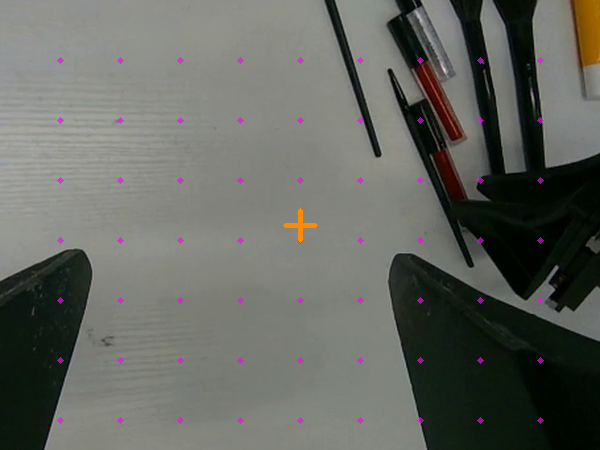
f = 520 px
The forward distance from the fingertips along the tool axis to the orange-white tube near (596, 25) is 30 cm.
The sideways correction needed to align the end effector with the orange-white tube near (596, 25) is 28 cm right.
